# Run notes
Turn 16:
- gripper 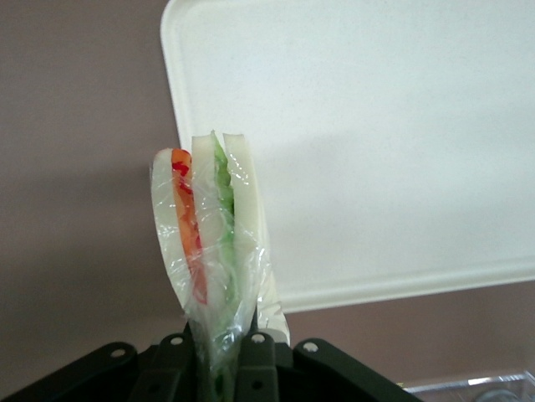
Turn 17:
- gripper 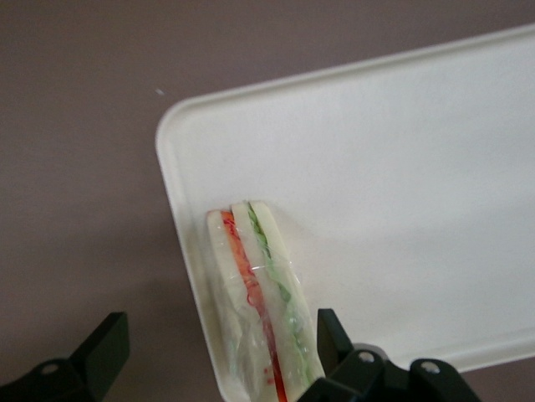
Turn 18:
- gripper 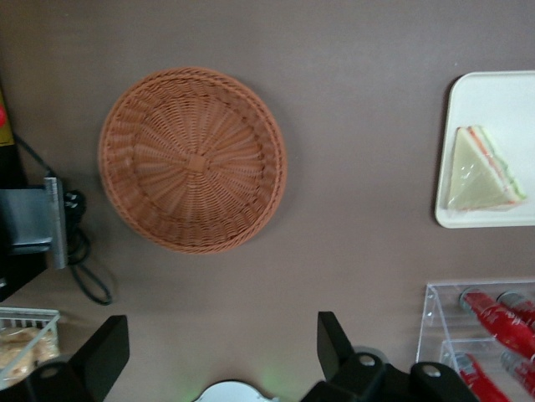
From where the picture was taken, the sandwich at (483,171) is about 56.2cm away.
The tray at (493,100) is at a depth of 53.5cm.
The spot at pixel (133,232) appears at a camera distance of 59.5cm.
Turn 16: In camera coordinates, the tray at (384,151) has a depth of 27.2cm.
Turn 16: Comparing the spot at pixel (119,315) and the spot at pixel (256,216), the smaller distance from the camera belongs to the spot at pixel (256,216).
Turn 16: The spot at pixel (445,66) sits 25.6cm from the camera.
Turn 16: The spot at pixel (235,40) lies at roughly 24.3cm from the camera.
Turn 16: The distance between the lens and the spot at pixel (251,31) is 24.2cm.
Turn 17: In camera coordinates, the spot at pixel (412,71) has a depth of 25.9cm.
